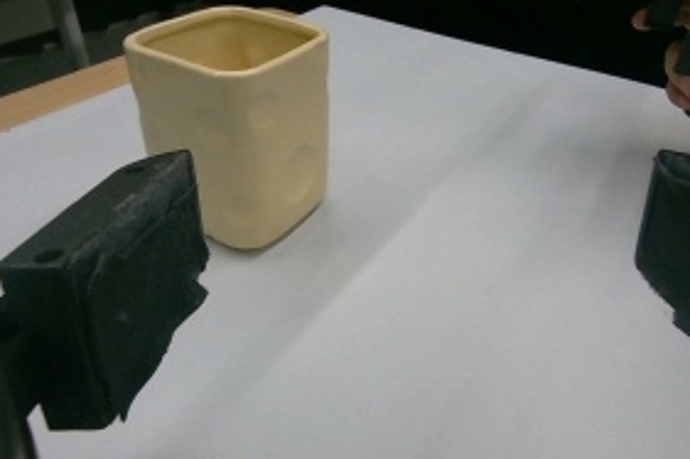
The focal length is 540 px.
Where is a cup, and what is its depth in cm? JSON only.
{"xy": [256, 87], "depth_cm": 24.2}
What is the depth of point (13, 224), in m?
0.31
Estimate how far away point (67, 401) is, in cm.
7.6
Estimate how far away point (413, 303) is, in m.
0.28
